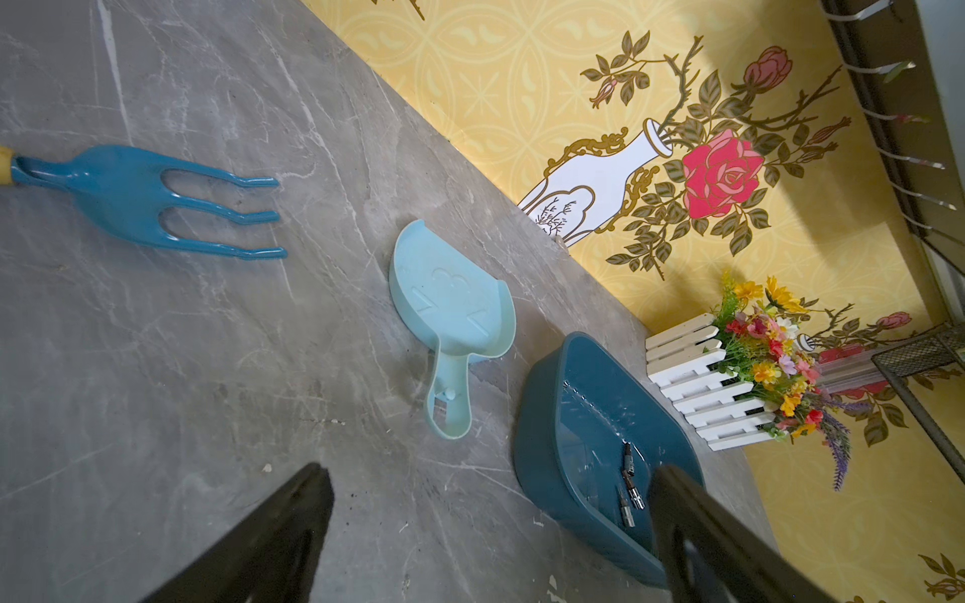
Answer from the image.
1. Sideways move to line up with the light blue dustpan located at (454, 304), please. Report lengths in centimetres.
About 3.2 cm to the left, I think.
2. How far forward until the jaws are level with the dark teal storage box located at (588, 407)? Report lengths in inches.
Approx. 9.7 in.
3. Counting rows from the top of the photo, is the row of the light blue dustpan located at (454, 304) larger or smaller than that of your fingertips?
The row number is smaller for the light blue dustpan located at (454, 304).
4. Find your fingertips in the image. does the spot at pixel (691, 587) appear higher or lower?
In the image, the spot at pixel (691, 587) appears lower than the fingertips.
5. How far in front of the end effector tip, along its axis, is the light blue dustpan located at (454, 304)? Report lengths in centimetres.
About 24.0 cm, forward only.
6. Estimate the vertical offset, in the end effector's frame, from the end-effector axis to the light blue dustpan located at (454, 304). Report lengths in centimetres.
The up/down move of the end effector in its own frame that lines it up with the light blue dustpan located at (454, 304) is 7.8 cm down.
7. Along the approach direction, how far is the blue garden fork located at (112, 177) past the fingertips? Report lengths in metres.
0.137 m in the pointing direction.
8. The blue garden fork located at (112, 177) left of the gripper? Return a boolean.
true
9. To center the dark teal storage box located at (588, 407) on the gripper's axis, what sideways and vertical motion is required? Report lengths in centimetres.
Go 12.6 cm to the right and 21.5 cm down.
